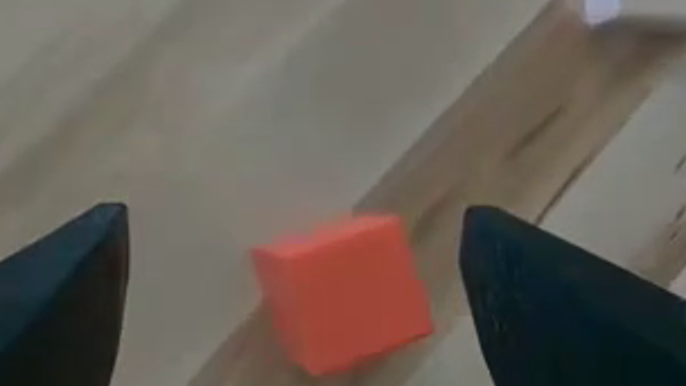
Q1. Work out how far the red cube seen at 339,294 is from the camera's viewpoint.
A1. 0.173 metres

Q2. Need the camera-distance difference: the surface at 601,28 minus the surface at 644,355.
A2. 0.160 metres

Q3. Depth-wise, the surface at 393,348 or the surface at 459,127: which comes first?
A3. the surface at 393,348

Q4. Which is closer: the surface at 120,116, the surface at 418,118?
A4. the surface at 120,116

Q5. If I'm looking through this camera, how far away is the surface at 673,170?
A5. 0.241 metres

Q6. Distance between the surface at 644,355 and the red cube seen at 339,294 please
A6. 0.103 metres

Q7. In three-dimensional space, how far apart are the surface at 393,348 and the surface at 601,28?
A7. 0.125 metres

